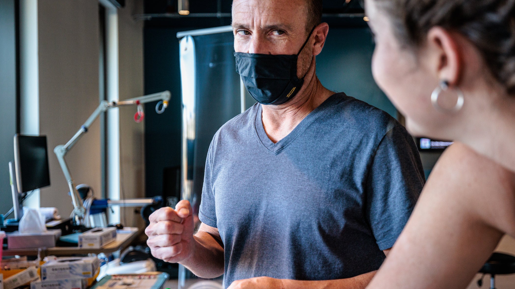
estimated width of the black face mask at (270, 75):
0.16m
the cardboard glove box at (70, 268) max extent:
0.20m
